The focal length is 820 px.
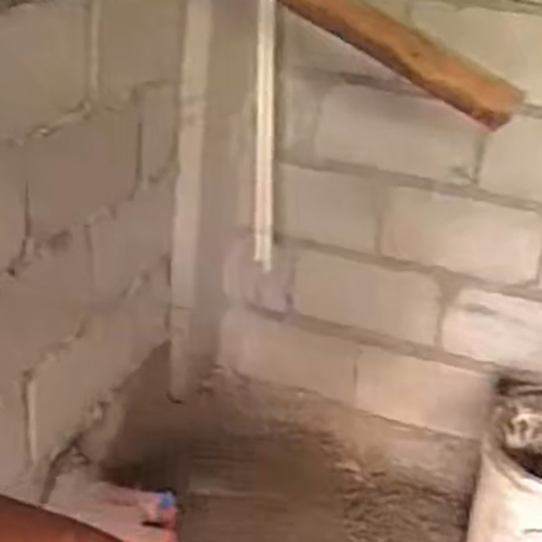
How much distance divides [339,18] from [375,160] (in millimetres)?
818

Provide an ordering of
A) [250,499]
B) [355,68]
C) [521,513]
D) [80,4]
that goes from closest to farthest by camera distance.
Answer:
[80,4] < [521,513] < [355,68] < [250,499]

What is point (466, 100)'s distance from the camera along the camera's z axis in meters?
1.12

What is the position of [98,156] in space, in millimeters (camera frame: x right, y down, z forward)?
(-322, -217, 1583)

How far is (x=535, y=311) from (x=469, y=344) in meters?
0.19

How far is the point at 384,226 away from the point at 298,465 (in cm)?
62.4

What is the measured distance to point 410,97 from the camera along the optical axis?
5.990 feet

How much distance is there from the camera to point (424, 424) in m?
2.11

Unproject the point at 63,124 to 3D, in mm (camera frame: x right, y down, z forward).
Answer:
(-352, -253, 1439)

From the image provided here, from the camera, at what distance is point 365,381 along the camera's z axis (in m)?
2.17

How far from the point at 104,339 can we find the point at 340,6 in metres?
0.88

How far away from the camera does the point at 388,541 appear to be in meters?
1.92

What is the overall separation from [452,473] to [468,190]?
716 millimetres

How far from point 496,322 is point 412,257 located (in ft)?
0.85

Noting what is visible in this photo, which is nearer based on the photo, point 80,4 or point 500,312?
point 80,4

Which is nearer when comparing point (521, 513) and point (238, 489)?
point (521, 513)

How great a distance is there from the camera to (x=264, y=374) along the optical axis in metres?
2.29

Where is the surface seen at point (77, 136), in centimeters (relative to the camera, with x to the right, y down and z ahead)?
(-34.1, -24.0, 149.2)

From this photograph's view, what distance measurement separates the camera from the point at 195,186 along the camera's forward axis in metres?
2.12

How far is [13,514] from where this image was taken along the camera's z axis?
0.39 m

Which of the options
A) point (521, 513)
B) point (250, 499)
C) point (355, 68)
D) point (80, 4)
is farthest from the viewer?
point (250, 499)

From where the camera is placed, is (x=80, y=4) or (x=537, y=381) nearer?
(x=80, y=4)

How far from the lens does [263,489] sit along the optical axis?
2.05 metres
